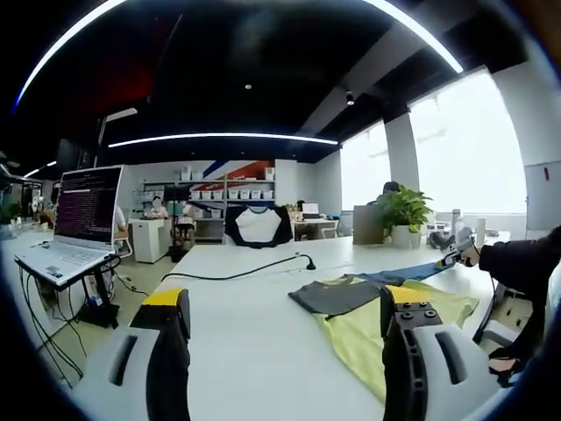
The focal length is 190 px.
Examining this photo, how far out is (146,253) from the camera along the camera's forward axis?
252.9 centimetres

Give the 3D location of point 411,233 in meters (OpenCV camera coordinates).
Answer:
(0.720, 0.148, 0.879)

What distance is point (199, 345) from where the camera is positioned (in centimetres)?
22.3

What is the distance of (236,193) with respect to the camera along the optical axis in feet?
16.802

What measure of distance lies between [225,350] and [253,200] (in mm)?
5107

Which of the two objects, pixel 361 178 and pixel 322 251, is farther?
pixel 361 178

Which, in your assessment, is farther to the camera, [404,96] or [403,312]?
[404,96]

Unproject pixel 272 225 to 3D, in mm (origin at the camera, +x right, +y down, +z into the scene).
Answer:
(-105, 127, 1314)

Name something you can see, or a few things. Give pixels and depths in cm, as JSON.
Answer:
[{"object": "garment", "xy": [358, 335], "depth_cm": 25.6}, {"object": "white counter", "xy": [244, 299], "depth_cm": 42.4}]

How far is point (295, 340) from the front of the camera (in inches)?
10.37

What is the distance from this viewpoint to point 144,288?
160.8 centimetres

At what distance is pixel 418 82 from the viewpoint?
5.660 feet

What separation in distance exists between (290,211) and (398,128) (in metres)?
2.517

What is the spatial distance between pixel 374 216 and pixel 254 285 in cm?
87.6

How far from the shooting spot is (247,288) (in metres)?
0.493

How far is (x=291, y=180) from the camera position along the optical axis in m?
5.691

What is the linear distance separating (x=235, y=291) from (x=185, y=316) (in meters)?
0.432

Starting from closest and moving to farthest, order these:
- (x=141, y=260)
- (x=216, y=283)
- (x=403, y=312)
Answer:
1. (x=403, y=312)
2. (x=216, y=283)
3. (x=141, y=260)
